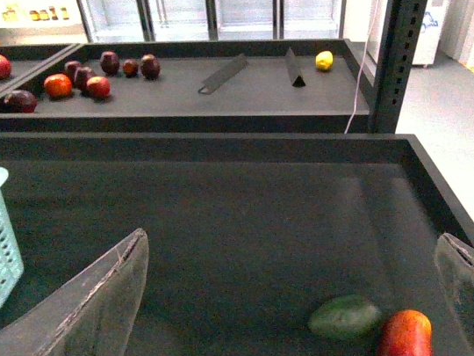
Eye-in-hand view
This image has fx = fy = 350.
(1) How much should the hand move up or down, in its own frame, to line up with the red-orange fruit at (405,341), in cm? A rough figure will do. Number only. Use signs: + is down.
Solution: 33
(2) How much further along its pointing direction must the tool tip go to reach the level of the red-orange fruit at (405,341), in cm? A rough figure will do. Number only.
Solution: 18
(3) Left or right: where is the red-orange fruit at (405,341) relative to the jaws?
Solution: right
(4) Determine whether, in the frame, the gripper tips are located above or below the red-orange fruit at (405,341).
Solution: above
